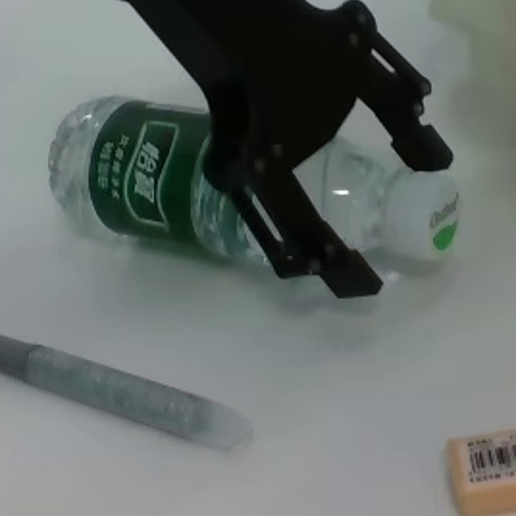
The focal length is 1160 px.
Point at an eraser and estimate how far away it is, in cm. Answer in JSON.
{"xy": [509, 470], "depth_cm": 34.9}
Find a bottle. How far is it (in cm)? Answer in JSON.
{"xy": [124, 156], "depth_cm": 47.7}
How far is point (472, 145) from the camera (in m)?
0.526
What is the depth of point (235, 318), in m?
0.455
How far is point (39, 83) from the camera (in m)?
0.679
